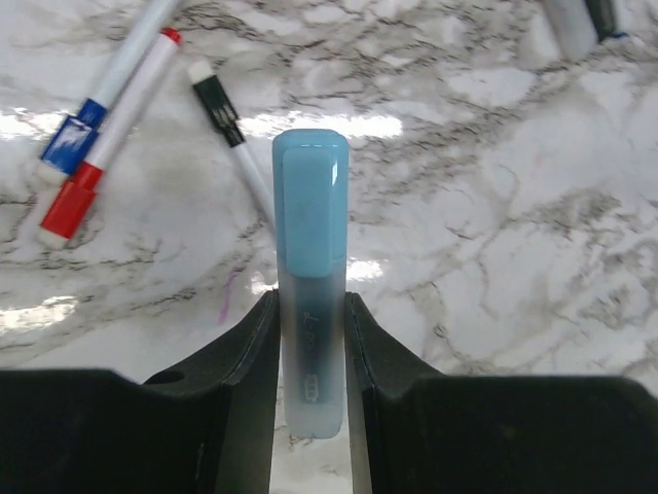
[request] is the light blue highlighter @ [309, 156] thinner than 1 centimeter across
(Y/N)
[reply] N
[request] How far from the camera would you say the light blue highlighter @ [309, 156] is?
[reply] Roughly 11.7 centimeters from the viewpoint.
